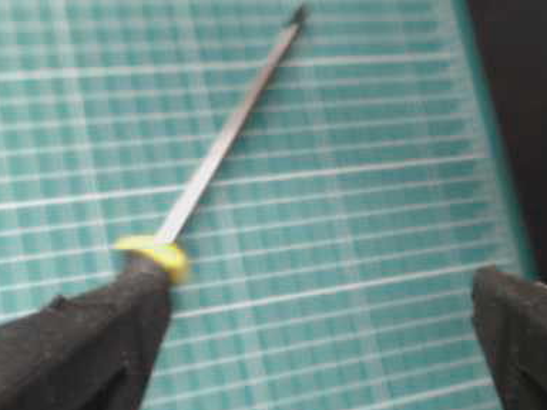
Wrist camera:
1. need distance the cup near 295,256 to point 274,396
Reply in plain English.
I'd need a view that shows the cup, and this one doesn't.
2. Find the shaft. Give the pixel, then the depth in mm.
228,135, 351 mm
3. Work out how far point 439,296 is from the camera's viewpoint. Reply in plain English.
Point 439,296 lies at roughly 370 mm from the camera.
